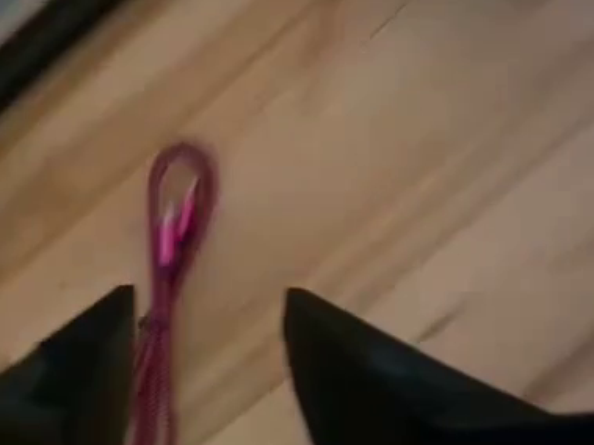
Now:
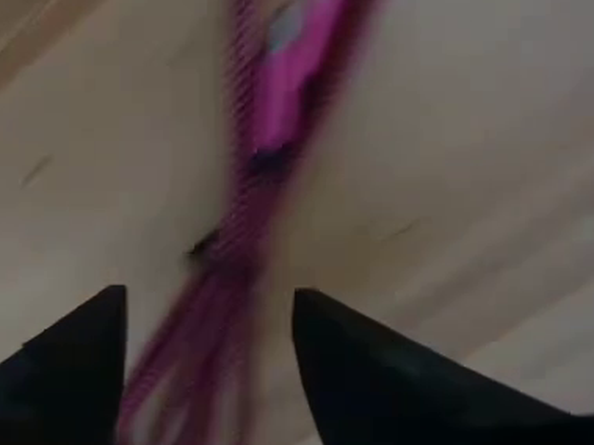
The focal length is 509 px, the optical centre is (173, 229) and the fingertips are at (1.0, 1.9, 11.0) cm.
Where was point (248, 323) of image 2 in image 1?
[167, 362]
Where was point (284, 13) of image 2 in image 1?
[167, 204]
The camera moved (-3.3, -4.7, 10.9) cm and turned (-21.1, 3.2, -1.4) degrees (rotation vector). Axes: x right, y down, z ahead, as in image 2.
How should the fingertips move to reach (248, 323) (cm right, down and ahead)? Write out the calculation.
In image 1: (167, 362)
Lens distortion: small
Corrected for the turn = (167, 362) rotated by (21.1, -3.2, 1.4) degrees = (138, 171)
Shift in y = 171 - 323 = -152 px
Pixels from centre = 171 - 229 = -58 px
Depth = (focal length * move down - pixels from centre * move ahead) / shift = (509 * (-4.7) - (-58) * 10.9) / (-152) = (-2392.3 - (-632.2)) / (-152) = -1760.1 / (-152) = 11.6 cm
Right of the camera = (x - centre x) * depth / focal length = (248 - 173) * 11.6 / 509 = 1.7 cm
Down from the camera = (y - centre y) * depth / focal length = (323 - 229) * 11.6 / 509 = 2.1 cm
Offset = (right, down, depth) - fingertips = (1.7, 2.1, 11.6) - (1.0, 1.9, 11.0) = (0.7, 0.2, 0.6) cm
If I closed now, would that point be between the fingertips? maybe
